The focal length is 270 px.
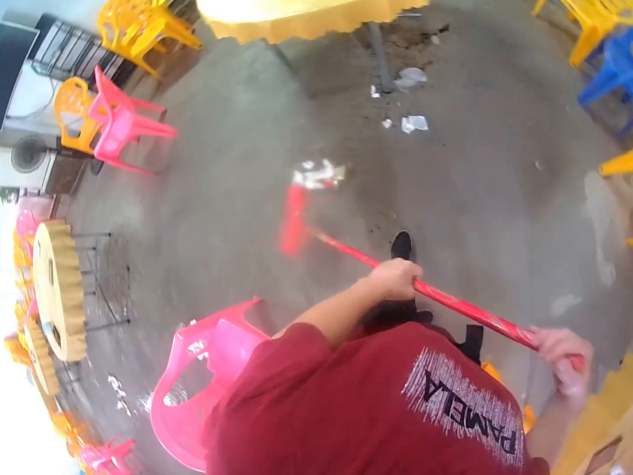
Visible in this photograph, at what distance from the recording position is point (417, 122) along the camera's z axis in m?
1.151

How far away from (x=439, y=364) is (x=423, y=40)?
5.046 feet

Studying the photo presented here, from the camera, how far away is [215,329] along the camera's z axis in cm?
104.7

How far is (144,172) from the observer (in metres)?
1.691

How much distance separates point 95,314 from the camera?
195.5 cm

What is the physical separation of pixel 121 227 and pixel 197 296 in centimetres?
97.7

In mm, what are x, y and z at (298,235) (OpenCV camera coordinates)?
(-95, -8, 1404)

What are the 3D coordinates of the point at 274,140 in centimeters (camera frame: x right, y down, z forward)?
(-22.9, -53.4, 142.0)

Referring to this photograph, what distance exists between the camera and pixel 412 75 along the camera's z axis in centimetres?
113.2

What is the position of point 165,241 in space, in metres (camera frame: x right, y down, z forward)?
(-1.059, 0.028, 1.699)

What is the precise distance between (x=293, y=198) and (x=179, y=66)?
4.698 ft

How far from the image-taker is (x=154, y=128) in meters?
1.458

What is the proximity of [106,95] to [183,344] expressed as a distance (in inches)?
51.71

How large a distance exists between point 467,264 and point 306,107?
1.151m

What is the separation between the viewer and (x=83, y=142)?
4.895 ft

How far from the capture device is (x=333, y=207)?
134.2 cm

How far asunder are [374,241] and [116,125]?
1.652 meters

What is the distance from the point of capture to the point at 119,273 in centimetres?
183.6
